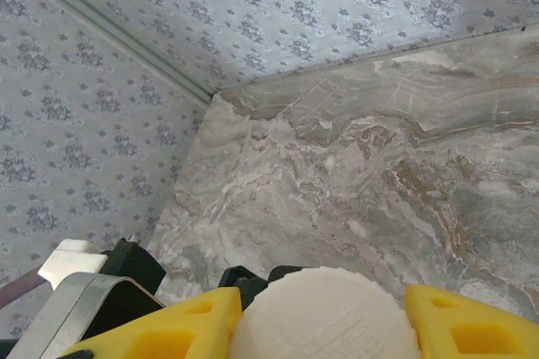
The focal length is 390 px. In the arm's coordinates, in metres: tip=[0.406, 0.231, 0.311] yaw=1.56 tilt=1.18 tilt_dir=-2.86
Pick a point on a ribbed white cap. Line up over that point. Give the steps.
Ribbed white cap: at (323, 330)
Where the gripper would land: (321, 307)
Error right in the image: about 0.010 m
Error up in the image: about -0.010 m
Image right, in the arm's axes = (cos(yaw), sin(yaw)) = (cos(1.56), sin(1.56)) = (0.011, 1.000)
Image up, in the arm's axes = (-sin(yaw), cos(yaw)) = (-1.000, 0.011)
Move = error right * image right + error up * image up = 0.010 * (0.011, 1.000) + (-0.010) * (-1.000, 0.011) = (0.010, 0.010) m
New position = tip + move = (0.406, 0.231) + (0.010, 0.010) = (0.416, 0.241) m
Length of the move = sqrt(0.010^2 + 0.010^2) = 0.014 m
Already lined up (within 0.02 m)? 0.014 < 0.02, so yes
